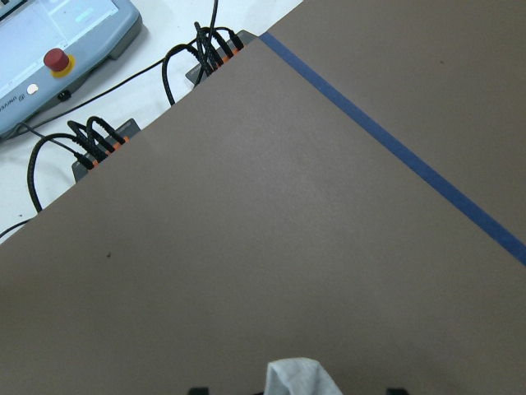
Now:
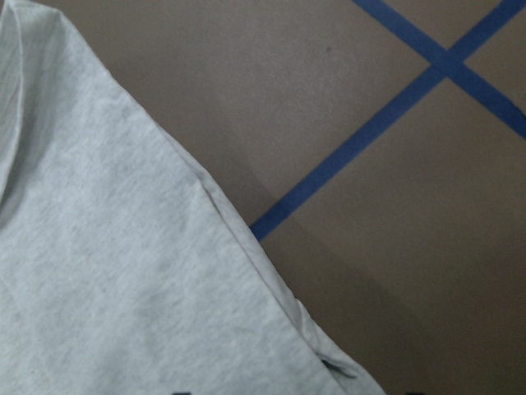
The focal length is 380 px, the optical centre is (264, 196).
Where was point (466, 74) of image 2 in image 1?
out of view
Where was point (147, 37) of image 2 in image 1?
[365, 345]
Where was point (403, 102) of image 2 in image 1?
out of view
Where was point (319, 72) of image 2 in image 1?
out of view
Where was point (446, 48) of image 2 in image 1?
out of view
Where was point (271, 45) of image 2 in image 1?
out of view
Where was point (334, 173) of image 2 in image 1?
out of view
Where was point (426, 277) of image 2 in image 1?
out of view
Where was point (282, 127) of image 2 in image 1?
out of view
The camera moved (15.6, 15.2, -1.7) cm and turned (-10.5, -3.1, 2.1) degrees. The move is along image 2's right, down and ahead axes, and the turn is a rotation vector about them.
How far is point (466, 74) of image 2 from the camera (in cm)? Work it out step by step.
Same point in image 1: out of view, so can't triangulate
Depth by eye ~ 18.9 cm
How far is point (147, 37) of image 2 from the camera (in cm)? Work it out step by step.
Same point in image 1: (365, 345)
Lens distortion: small
Corrected for the turn = (365, 345) rotated by (10.5, 3.1, -2.1) degrees = (386, 267)
Parallax in x = 386 - 147 = 239 px
Pixels from centre = 386 - 264 = 122 px
Depth = (focal length * move right - pixels from centre * move ahead) / parallax = (380 * 15.6 - 122 * (-1.7)) / 239 = (5928 - (-207.4)) / 239 = 6135.4 / 239 = 25.7 cm
